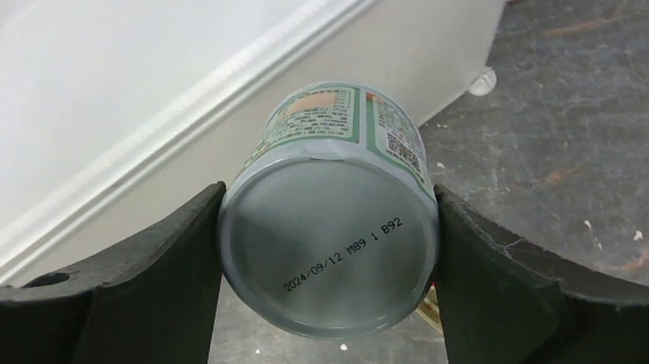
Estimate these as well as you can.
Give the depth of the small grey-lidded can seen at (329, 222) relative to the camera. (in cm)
approximately 12.1 centimetres
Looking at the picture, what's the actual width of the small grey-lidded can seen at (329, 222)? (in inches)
approximately 2.3 inches
